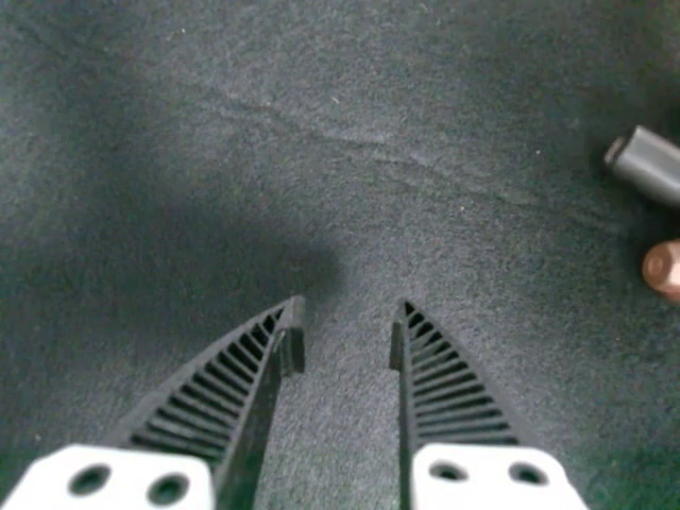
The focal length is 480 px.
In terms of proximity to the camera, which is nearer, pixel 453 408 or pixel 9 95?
pixel 453 408

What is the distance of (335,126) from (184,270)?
2.76 inches

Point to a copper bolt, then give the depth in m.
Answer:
[664,269], 0.149 m

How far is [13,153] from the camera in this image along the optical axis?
16.1 centimetres

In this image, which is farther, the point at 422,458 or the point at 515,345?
the point at 515,345

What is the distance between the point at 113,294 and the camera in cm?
15.4

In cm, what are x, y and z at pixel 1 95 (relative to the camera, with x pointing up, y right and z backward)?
(5.5, -11.7, -16.5)

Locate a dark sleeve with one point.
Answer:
(648,164)

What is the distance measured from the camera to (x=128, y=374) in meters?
0.149

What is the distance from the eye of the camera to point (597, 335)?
0.507ft

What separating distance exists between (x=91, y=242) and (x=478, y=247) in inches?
4.98

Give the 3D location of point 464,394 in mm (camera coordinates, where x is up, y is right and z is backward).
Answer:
(-27, 24, -93)

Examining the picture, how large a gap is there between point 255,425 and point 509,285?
9.7 centimetres

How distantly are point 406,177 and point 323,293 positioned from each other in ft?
0.159

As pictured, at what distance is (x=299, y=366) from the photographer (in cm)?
12.3

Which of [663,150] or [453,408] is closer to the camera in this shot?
[453,408]

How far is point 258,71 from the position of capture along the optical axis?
0.169 meters

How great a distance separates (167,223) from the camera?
15.8 centimetres

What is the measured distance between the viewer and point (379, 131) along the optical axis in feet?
0.544
